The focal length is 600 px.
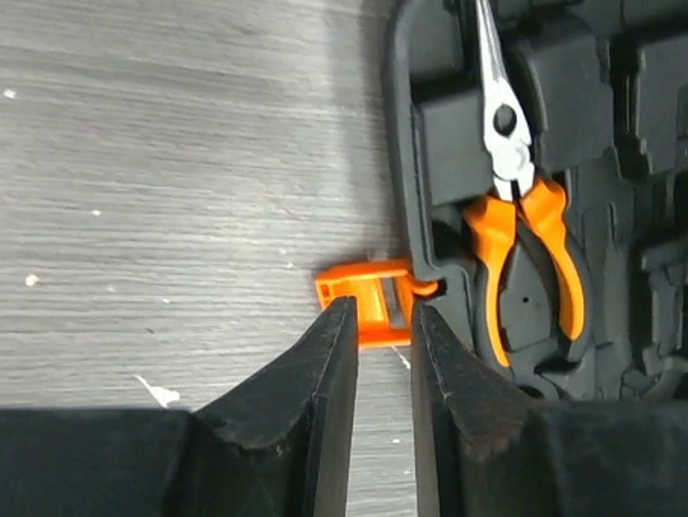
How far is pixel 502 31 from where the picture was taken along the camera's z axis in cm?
20.9

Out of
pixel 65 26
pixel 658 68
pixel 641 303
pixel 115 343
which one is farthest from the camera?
pixel 641 303

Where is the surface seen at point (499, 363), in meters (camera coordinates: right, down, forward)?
(0.067, 0.045, 0.252)

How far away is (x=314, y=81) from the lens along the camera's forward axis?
21.2cm

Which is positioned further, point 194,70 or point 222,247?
point 222,247

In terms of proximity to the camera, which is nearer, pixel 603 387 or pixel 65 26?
pixel 65 26

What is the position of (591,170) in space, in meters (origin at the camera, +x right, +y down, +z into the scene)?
(0.106, -0.037, 0.245)

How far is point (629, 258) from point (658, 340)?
0.044m

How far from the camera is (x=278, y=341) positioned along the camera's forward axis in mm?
254

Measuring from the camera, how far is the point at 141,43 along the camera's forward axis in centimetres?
19.4

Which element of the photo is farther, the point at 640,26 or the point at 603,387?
the point at 603,387

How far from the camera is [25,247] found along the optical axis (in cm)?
21.4

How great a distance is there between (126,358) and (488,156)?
0.524 ft

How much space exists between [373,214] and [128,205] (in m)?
0.091

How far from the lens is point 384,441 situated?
0.293 meters

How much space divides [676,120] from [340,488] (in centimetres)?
19.6

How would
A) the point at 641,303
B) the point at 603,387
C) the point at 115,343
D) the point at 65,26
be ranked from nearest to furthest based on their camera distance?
the point at 65,26
the point at 115,343
the point at 641,303
the point at 603,387

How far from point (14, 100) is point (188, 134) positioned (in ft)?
0.175

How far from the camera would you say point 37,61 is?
0.190 metres

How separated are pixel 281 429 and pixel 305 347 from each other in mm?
39

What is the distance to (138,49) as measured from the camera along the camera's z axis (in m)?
0.195

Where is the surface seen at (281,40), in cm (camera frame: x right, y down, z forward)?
(-2.1, -7.4, 20.3)

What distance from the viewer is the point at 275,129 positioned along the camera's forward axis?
0.216 m
